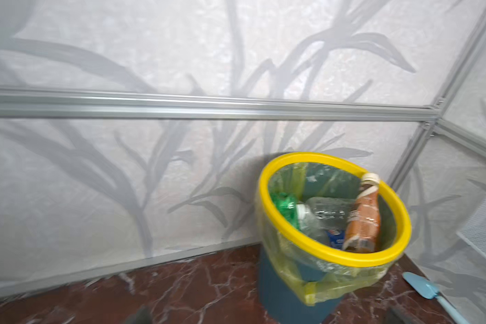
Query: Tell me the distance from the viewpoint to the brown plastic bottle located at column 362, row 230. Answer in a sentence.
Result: It's 41.2 cm away.
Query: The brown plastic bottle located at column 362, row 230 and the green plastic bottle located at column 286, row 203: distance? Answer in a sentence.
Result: It comes to 14.3 cm.
